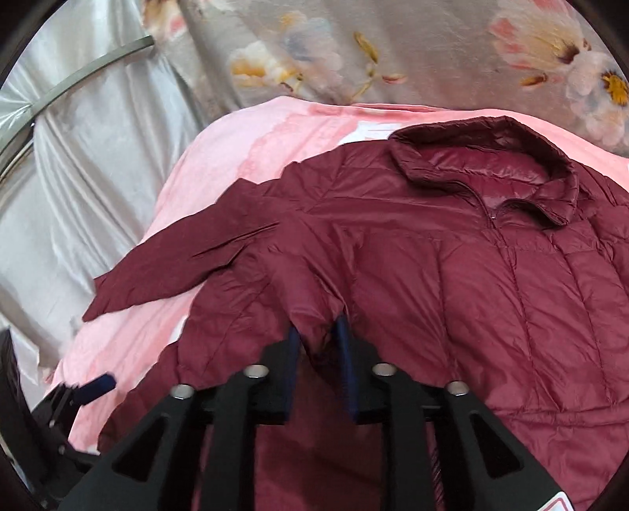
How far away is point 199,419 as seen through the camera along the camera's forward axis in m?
0.061

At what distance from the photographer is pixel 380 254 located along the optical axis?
0.625 feet

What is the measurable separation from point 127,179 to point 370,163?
510 mm

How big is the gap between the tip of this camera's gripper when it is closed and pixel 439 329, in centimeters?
8.1

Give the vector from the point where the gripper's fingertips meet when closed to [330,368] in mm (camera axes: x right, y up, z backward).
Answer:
(8, -28, -12)

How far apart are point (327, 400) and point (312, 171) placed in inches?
11.06

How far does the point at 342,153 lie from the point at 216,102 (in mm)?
393

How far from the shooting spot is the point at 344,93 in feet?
1.346

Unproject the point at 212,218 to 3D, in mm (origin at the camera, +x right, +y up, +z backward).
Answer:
(-157, 69, -346)

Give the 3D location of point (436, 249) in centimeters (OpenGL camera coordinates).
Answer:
(10.0, 1.2, -18.2)

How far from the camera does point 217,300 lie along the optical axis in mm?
222

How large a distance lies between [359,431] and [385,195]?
22.5cm

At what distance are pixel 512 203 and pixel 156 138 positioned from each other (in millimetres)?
670

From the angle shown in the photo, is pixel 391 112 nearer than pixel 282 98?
Yes

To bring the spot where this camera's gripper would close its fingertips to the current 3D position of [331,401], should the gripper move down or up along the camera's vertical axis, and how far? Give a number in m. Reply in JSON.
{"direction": "down", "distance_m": 0.046}

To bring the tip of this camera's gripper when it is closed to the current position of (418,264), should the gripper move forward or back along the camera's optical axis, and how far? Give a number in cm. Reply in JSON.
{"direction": "forward", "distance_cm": 4.5}

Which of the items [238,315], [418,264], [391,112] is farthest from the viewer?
[391,112]

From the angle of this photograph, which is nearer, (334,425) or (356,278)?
(334,425)

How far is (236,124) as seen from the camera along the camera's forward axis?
1.445 feet

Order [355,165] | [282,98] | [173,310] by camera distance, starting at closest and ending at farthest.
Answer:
[173,310], [355,165], [282,98]

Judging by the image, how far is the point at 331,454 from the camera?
0.106 metres

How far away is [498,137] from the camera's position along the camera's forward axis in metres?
0.212

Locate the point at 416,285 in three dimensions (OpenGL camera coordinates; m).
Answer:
(0.072, -0.016, -0.162)

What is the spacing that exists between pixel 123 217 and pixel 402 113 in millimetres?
624

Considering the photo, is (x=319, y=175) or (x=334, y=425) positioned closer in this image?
(x=334, y=425)

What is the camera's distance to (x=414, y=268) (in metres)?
0.172

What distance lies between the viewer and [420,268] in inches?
6.75
